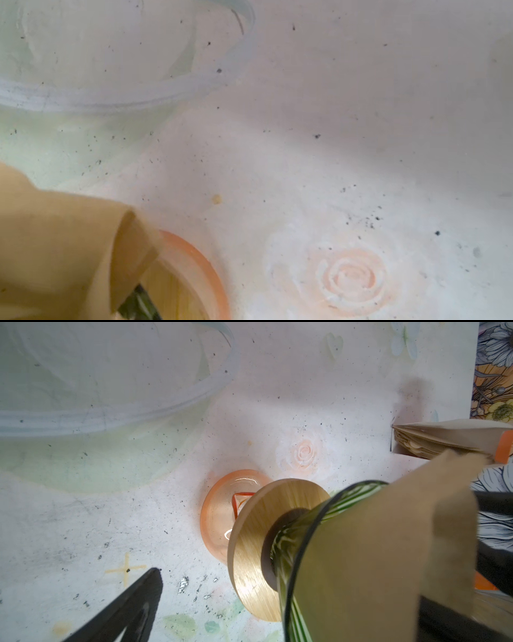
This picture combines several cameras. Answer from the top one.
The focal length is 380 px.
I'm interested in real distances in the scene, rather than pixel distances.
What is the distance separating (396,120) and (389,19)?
0.190ft

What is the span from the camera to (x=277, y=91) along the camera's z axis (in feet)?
0.84

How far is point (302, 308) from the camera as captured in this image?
23.4 cm

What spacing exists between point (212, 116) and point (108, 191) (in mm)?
85

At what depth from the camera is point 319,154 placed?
24.8cm

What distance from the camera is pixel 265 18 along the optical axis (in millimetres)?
263

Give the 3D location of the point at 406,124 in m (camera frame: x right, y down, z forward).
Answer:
(0.080, -0.017, 0.251)

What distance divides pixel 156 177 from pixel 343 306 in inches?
5.23

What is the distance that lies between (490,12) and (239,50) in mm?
137

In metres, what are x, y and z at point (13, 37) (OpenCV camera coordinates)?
(-0.188, -0.091, 0.262)

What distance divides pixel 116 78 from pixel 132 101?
0.070 ft

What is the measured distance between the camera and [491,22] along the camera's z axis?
26.1 centimetres

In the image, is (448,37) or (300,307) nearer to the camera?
(300,307)

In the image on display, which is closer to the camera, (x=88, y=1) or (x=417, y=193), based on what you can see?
(x=417, y=193)

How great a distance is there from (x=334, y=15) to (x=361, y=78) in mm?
42

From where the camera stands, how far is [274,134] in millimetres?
250

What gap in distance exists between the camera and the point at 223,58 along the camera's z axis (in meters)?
0.26

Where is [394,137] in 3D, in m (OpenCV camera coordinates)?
(0.074, -0.011, 0.250)

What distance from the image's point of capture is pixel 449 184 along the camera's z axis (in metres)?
0.25

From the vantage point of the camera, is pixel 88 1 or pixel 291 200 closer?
pixel 291 200

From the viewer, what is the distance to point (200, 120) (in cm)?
25.2
